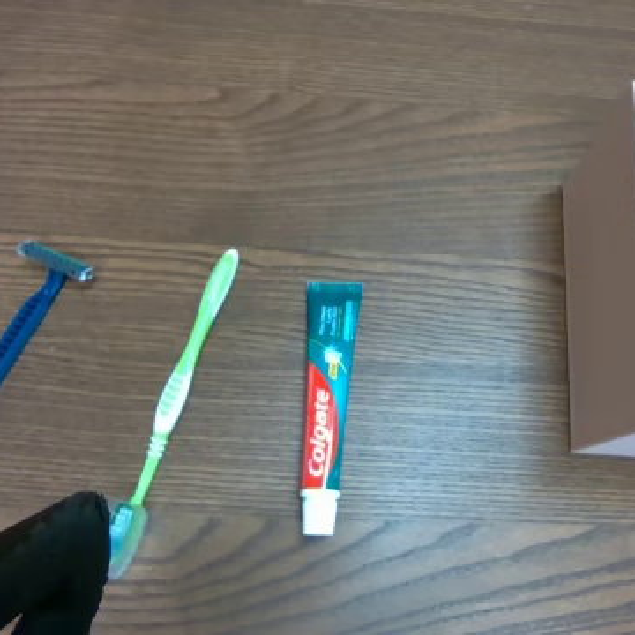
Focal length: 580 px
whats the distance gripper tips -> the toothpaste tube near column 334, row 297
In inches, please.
10.1
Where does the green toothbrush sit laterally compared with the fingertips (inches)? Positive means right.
-5.4
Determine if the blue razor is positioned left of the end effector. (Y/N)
Y
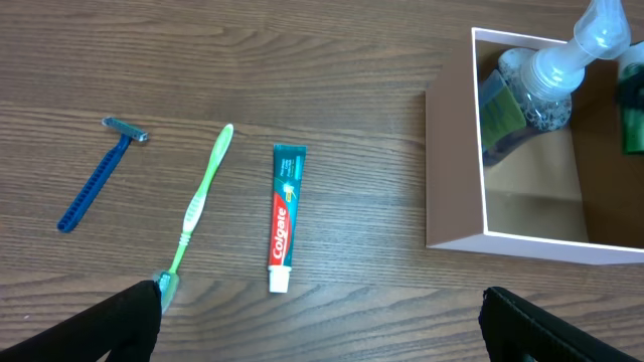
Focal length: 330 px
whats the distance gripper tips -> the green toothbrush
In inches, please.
9.7
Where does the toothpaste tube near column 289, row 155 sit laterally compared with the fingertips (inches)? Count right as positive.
-1.3
